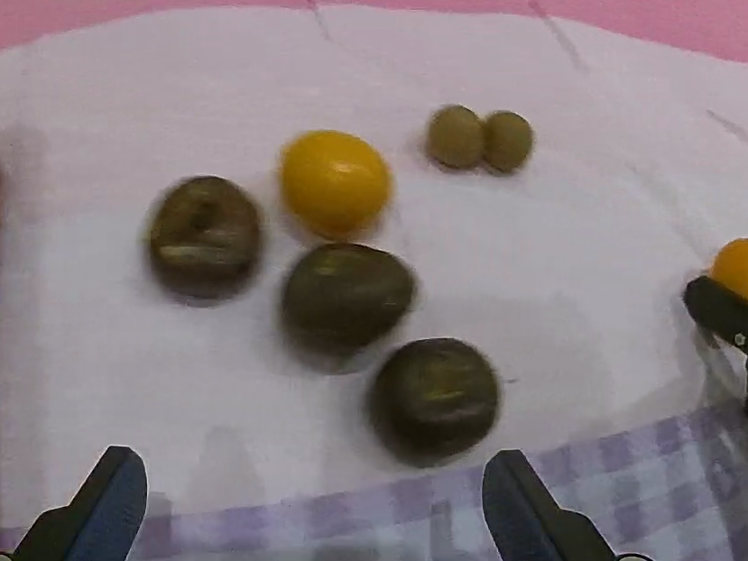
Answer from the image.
the orange fruit at (x=332, y=175) depth (from camera): 177 millimeters
the small brownish round fruit at (x=507, y=130) range from camera: 209 millimeters
the orange fruit at (x=332, y=175)_width: 38 millimeters
the dark brown round fruit at (x=207, y=220) width (real): 38 millimeters
